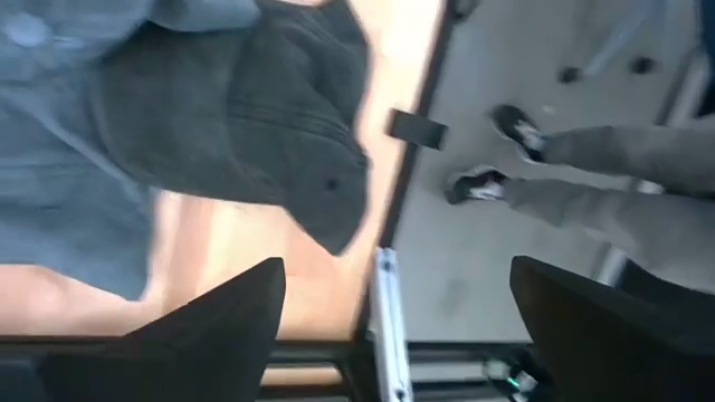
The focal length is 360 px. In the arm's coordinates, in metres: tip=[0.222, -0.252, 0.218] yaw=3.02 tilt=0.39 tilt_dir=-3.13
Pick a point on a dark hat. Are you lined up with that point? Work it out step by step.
Dark hat: pixel (247, 133)
Going straight down, the gripper lands at: (288, 170)
Offset right in the picture: about -0.024 m
Offset up in the picture: about 0.025 m
Picture right, in the arm's axes = (cos(yaw), sin(yaw)) = (cos(3.02), sin(3.02)) = (-0.993, 0.121)
Picture up, in the arm's axes = (-sin(yaw), cos(yaw)) = (-0.121, -0.993)
Move = offset right * picture right + offset up * picture up = -0.024 * (-0.993, 0.121) + 0.025 * (-0.121, -0.993) = (0.021, -0.028) m
New position = tip + move = (0.222, -0.252) + (0.021, -0.028) = (0.243, -0.280) m
Length of the move = sqrt(0.021^2 + (-0.028)^2) = 0.035 m
Lined up (within 0.02 m)? 0.035 >= 0.02, so no
